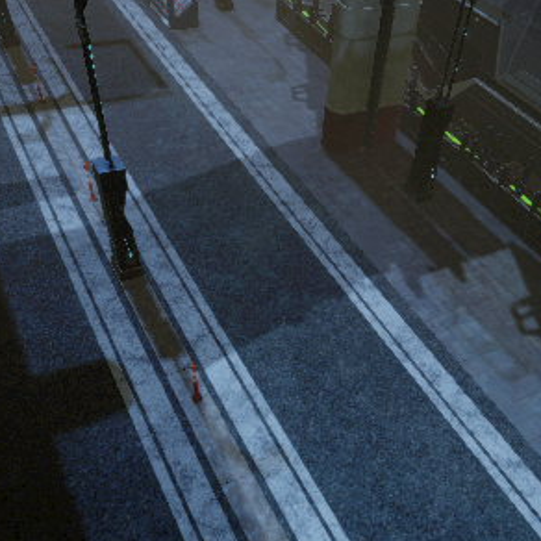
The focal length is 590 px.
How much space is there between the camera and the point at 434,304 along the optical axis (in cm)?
1260

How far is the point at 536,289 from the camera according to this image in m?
13.1

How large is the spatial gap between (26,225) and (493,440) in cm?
1087

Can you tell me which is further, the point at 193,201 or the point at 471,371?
the point at 193,201

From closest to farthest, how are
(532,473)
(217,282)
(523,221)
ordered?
(532,473) → (217,282) → (523,221)

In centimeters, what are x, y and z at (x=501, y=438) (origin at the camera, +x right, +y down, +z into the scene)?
(419, 304, 1003)

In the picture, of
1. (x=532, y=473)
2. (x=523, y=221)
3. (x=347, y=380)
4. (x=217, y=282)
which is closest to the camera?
(x=532, y=473)

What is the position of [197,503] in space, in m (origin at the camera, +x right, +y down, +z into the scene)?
(-1.14, 3.68, 9.02)

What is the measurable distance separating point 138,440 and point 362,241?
7.03 metres

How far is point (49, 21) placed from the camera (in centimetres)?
2204

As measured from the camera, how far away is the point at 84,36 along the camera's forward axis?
9815mm

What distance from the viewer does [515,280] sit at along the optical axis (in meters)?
13.3

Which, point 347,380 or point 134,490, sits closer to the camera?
point 134,490

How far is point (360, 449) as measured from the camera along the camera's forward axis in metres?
9.81

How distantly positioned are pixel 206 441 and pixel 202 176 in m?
7.87

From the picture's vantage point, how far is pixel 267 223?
14.5m

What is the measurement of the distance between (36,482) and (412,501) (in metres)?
5.98

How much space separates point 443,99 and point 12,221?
33.0 feet

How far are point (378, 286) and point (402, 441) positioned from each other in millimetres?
4027

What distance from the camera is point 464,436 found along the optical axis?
10047mm

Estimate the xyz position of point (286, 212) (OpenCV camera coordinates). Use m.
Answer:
(0.45, -1.31, 14.85)

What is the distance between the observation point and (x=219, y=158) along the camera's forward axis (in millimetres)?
16459

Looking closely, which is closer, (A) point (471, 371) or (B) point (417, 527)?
(B) point (417, 527)
